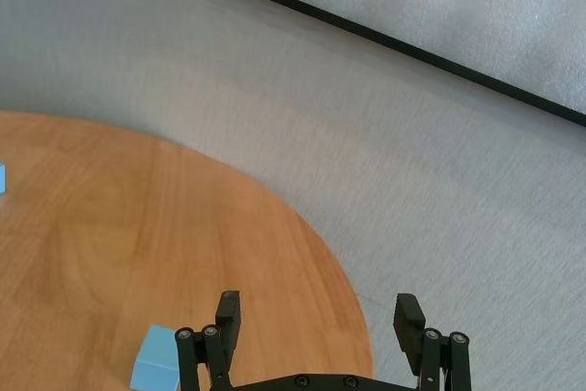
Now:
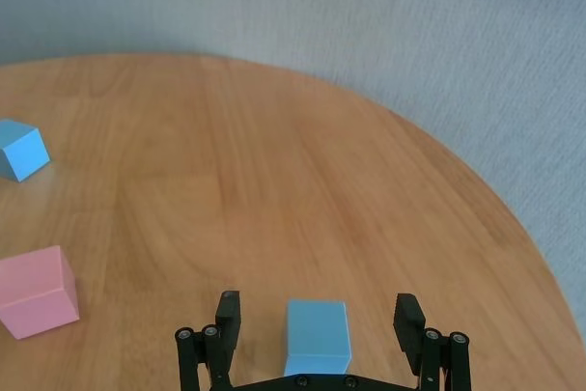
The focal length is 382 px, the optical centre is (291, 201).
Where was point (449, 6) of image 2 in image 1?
[352, 147]
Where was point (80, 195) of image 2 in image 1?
[20, 223]
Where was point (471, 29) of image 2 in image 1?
[367, 167]
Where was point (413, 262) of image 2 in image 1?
[267, 327]
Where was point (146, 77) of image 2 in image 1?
[109, 145]
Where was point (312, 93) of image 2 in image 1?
[240, 187]
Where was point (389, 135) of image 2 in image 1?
[289, 232]
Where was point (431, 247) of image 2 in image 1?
[285, 319]
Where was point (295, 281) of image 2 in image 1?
[169, 321]
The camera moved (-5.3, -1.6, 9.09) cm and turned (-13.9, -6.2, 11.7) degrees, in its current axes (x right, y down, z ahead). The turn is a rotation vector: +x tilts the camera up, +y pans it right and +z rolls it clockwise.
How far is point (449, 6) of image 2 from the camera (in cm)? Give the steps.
Same point in image 1: (352, 147)
Lens distortion: small
Without the rotation = (352, 147) rotated by (13.9, 6.2, -11.7) degrees = (378, 28)
Shift in x = 378 - 449 = -71 px
Pixels from centre = 378 - 291 = 87 px
Depth = (focal length * move right - pixels from centre * move ahead) / shift = (382 * (-5.3) - 87 * 9.09) / (-71) = (-2024.6 - 790.83) / (-71) = -2815.43 / (-71) = 39.7 cm
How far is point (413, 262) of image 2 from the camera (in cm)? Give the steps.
Same point in image 1: (267, 327)
Lens distortion: small
Without the rotation = (267, 327) rotated by (13.9, 6.2, -11.7) degrees = (324, 229)
Shift in x = 324 - 413 = -89 px
Pixels from centre = 324 - 291 = 33 px
Depth = (focal length * move right - pixels from centre * move ahead) / shift = (382 * (-5.3) - 33 * 9.09) / (-89) = (-2024.6 - 299.97) / (-89) = -2324.57 / (-89) = 26.1 cm
